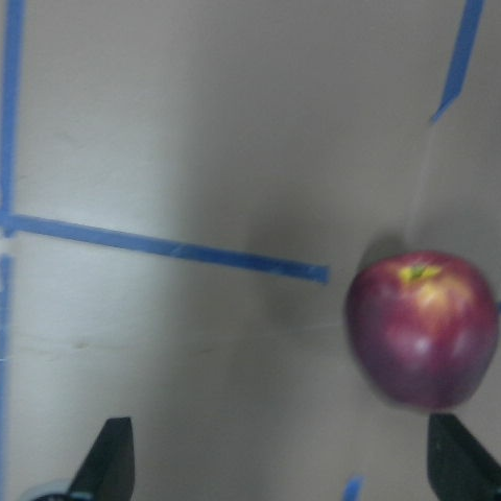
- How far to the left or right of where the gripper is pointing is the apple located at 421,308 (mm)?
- 74 mm to the right to line up with the apple located at 421,308.
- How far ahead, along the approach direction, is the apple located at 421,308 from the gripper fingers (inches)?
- 3 in in the pointing direction.
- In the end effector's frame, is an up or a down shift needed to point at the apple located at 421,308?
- In the gripper frame, the vertical direction toward the apple located at 421,308 is up.
